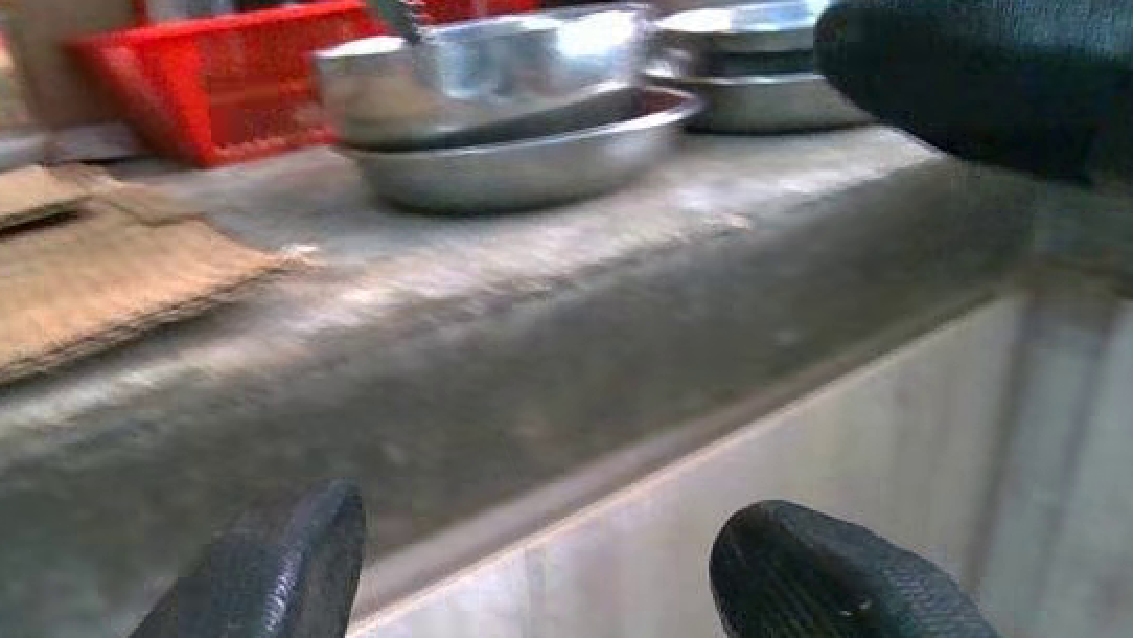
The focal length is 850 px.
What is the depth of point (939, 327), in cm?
42.2
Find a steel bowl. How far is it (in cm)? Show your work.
Pixel: (490, 78)
Endpoints: (324, 106), (644, 57)
Size in pixels = √((644 − 324)² + (106 − 57)²) = 324 px
True size ≈ 13.5 cm
Depth = focal length × true size / size in pixels = 850 × 13.5 / 324 = 35.4 cm
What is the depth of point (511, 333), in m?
0.275
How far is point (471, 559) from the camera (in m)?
0.306
